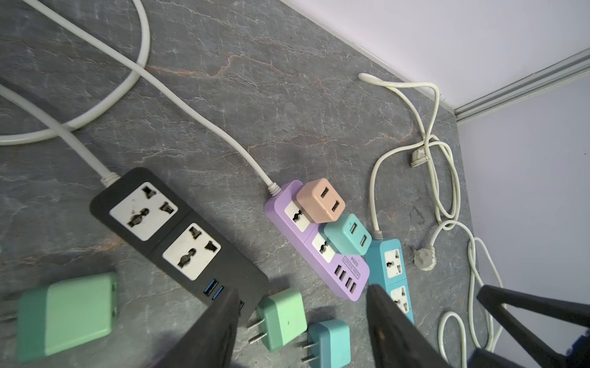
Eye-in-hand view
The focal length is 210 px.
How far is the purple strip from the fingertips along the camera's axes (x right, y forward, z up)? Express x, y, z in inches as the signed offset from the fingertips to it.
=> (1.4, 6.5, -2.5)
